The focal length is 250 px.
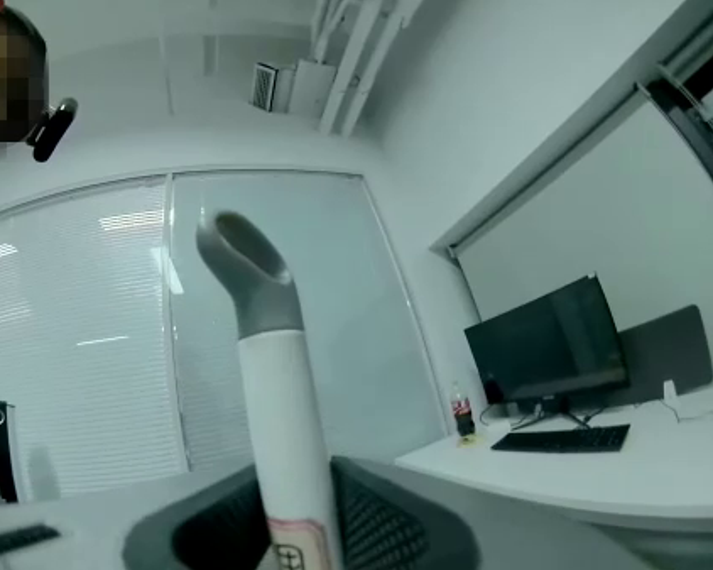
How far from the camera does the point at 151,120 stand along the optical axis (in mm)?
1246

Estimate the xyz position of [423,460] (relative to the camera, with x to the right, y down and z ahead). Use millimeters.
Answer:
(279, 652, 830)

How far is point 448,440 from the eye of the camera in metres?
0.986

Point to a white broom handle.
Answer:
(289,447)

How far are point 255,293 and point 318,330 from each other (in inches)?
40.40

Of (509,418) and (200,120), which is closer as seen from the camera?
(509,418)

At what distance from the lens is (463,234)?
1493 millimetres

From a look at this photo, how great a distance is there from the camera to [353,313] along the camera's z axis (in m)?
1.184

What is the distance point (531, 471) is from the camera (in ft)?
1.709

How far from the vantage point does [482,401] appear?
1248mm

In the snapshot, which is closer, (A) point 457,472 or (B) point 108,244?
(A) point 457,472

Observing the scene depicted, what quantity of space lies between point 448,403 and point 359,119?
7.052 feet

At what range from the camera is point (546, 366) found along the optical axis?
824 millimetres

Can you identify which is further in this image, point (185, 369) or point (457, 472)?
point (185, 369)

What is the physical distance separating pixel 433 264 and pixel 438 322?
14.26 inches

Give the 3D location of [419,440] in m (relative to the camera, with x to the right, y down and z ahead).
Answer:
(0.314, 0.694, 1.033)

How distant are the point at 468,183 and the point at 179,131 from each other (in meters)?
1.681

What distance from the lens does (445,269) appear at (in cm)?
155.6
